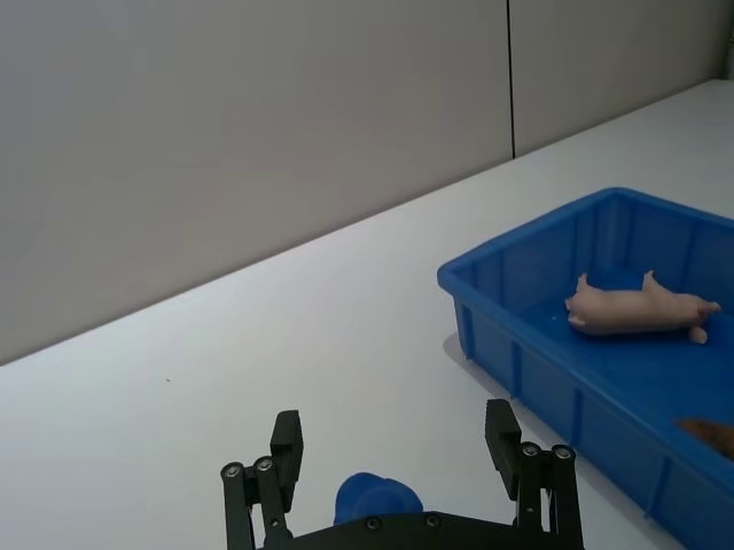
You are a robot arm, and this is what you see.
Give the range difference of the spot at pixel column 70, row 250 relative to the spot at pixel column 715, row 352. Around 0.148 m.
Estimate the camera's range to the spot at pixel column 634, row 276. Around 0.362 m.
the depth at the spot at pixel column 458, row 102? Around 0.564 m.
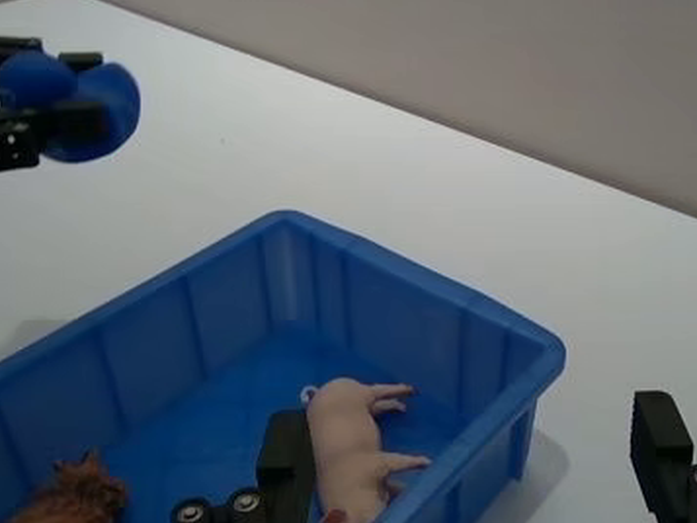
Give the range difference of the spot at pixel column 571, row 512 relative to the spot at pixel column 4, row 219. Around -0.220 m.
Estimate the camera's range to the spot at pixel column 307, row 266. Around 0.415 m.
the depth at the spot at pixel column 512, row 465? Around 0.340 m.
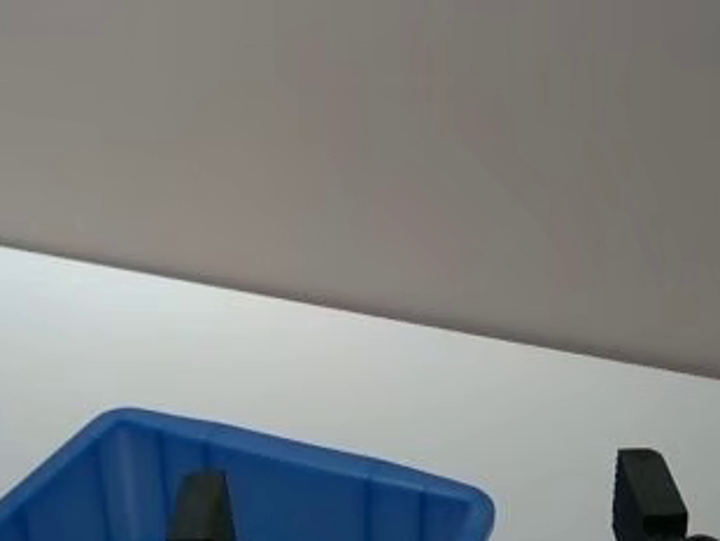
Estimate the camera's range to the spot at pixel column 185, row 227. Around 0.688 m.
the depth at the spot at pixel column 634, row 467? Around 0.159 m.
